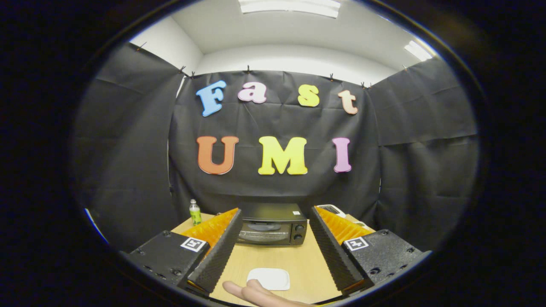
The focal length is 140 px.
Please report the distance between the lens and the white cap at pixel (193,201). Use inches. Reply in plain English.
Looking through the camera, the white cap at pixel (193,201) is about 24.1 in away.

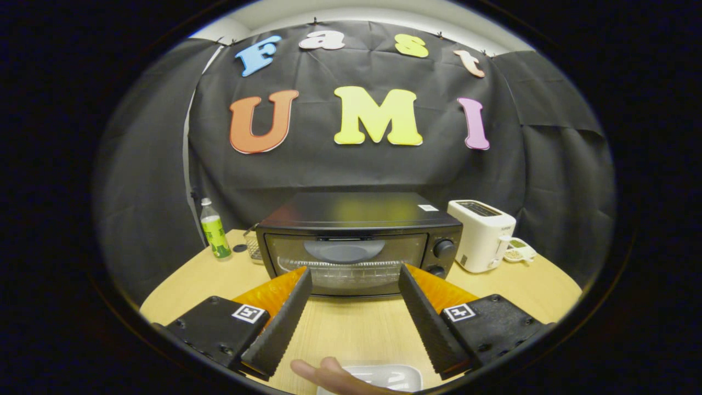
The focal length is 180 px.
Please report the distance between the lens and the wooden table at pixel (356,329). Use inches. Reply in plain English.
Looking through the camera, the wooden table at pixel (356,329) is about 9.0 in away.

